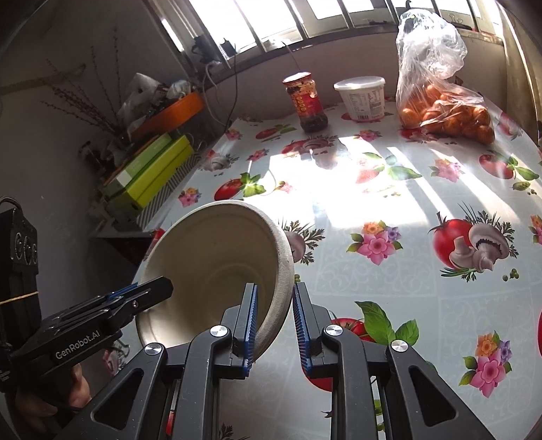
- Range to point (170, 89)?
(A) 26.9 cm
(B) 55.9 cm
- (B) 55.9 cm
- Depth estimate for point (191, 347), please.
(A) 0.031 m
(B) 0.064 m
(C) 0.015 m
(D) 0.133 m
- (B) 0.064 m
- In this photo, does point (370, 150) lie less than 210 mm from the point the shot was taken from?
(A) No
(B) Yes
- (A) No
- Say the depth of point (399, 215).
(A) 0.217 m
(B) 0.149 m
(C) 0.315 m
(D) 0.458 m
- (A) 0.217 m
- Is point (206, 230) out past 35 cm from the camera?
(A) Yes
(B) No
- (B) No
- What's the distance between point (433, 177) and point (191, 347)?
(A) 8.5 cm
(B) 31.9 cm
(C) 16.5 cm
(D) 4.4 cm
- (B) 31.9 cm
